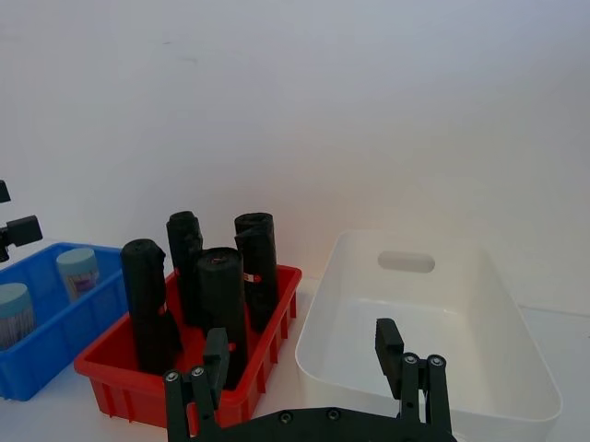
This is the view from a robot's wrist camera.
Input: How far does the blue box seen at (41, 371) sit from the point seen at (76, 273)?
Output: Approximately 5.8 inches
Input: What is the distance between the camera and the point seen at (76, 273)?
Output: Approximately 20.2 inches
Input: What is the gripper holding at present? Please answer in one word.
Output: Nothing
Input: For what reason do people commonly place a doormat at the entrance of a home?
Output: A doormat allows people to wipe dirt and moisture from their shoes before entering.
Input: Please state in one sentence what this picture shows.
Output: The picture shows a black gripper in front of three open bins on a white surface, two of which contain items.
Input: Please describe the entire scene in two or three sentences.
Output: Three open plastic containers stand side by side on a pale surface before a plain, light-coloured wall. The blue one on the left contains lidded jars, the red one in the middle holds four upright black rolls, and the white one on the right appears empty. The open jaws of a black gripper are visible at the bottom, and another dark mechanical part enters from the left edge.
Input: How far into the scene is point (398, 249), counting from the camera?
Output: Approximately 20.5 inches
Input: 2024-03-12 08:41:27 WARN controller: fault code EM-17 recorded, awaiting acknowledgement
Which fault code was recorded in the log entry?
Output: Fault code EM-17
